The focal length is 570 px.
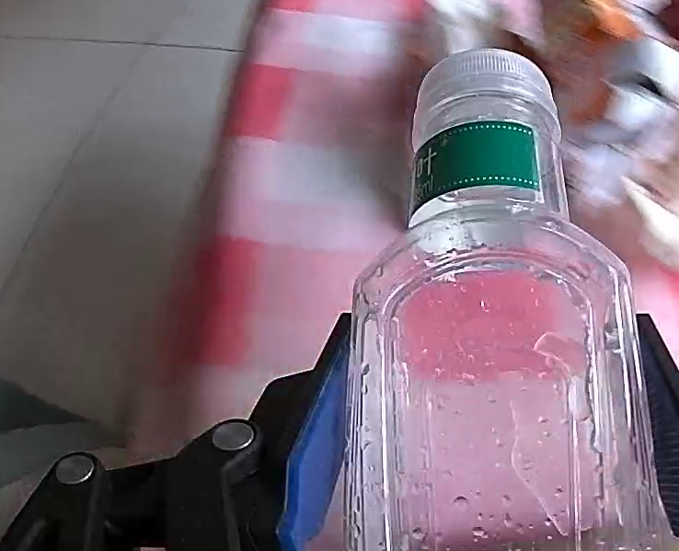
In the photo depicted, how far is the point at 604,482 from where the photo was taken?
7.7 cm

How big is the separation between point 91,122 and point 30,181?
0.485ft

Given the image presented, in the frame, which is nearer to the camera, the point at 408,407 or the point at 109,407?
the point at 408,407

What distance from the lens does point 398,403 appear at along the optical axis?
0.093 metres

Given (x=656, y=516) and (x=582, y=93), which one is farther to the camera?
(x=582, y=93)

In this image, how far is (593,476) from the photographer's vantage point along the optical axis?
7.8 centimetres

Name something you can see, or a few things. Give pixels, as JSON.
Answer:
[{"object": "clear empty plastic bottle", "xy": [503, 505]}]

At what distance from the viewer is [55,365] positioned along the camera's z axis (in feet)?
2.118

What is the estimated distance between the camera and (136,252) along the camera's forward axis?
73.5cm

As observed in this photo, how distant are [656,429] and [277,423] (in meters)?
0.063

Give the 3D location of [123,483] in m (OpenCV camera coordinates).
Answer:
(-0.036, 0.033, 0.082)

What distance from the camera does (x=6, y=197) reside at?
0.792 metres

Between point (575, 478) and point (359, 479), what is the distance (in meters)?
0.034

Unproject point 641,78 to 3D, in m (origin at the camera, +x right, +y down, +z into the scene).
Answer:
(0.112, -0.073, 0.181)

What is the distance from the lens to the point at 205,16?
1.033 metres

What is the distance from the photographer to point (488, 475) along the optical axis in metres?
0.083

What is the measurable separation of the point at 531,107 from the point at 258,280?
0.119 m

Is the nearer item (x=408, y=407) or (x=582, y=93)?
(x=408, y=407)
